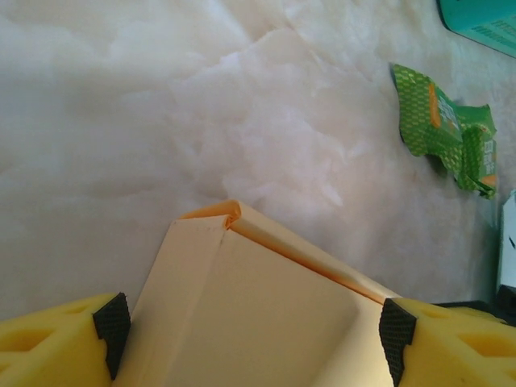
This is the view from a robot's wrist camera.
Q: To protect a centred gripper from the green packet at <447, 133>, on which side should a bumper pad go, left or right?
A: Right.
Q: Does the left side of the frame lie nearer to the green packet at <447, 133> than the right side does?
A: No.
